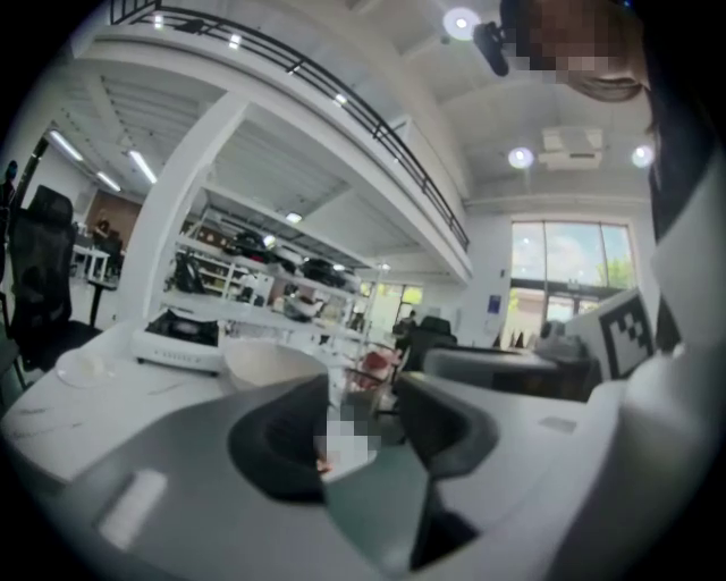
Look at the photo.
Query: The spot at pixel [415, 365] — depth in metres? Number only.
Result: 1.63
Query: So how far away from us is the spot at pixel [481, 292] in this picture in metres? Number only.
Result: 3.86
Query: How far is the spot at pixel [315, 236] from where the picture was taken in metres? Number only.
Result: 1.42
Query: am i right that the spot at pixel [509, 302] is further from camera than the spot at pixel [258, 252]
Result: yep
Query: Give me the range from the camera to the spot at pixel [450, 145]. [metres] Number only.
Result: 3.21
Query: Depth to the spot at pixel [503, 291], please. [metres] Number only.
Result: 3.50
Query: How far do you reckon the spot at pixel [503, 291] is from the spot at pixel [509, 302] in metres? Number only.
Result: 0.32
